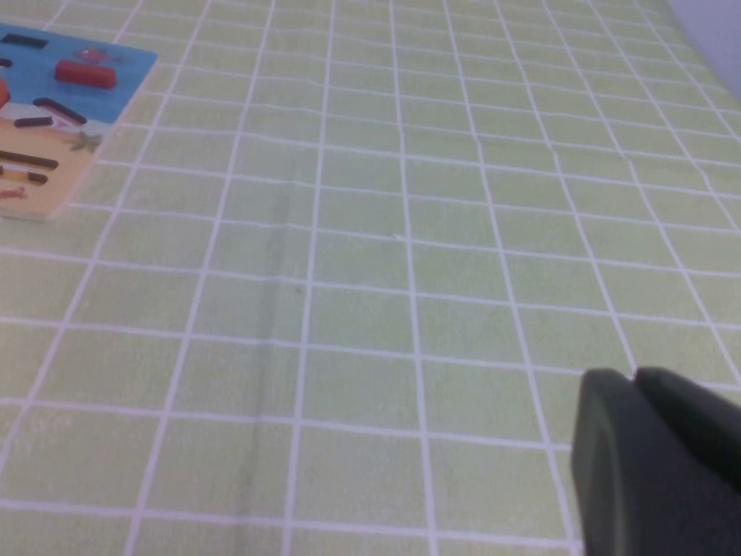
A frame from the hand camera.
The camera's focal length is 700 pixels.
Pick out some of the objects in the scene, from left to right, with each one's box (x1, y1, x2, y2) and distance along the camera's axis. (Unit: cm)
1. blue and beige board: [0, 23, 156, 220], 37.3 cm
2. red cylindrical object: [56, 60, 117, 89], 40.9 cm

